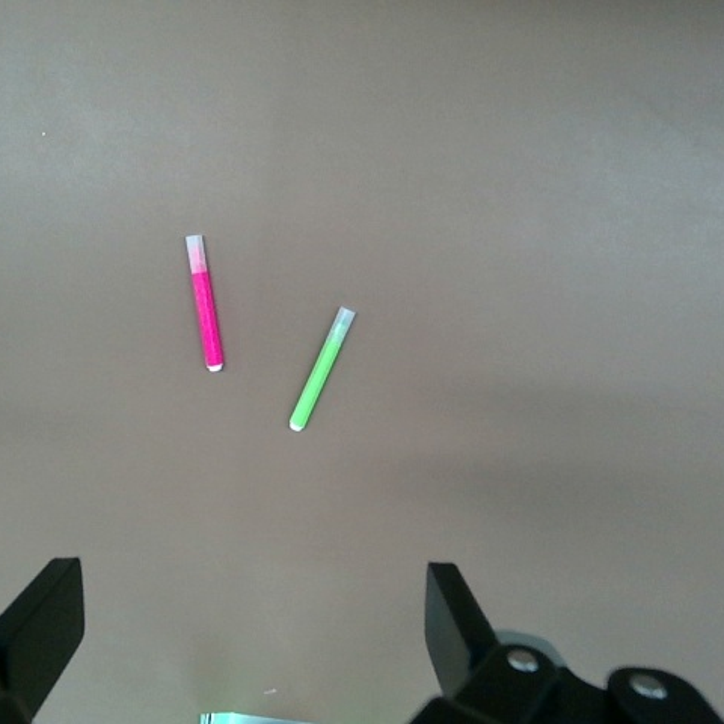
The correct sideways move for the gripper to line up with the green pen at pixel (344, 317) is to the right.
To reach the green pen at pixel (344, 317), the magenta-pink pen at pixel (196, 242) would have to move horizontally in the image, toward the right.
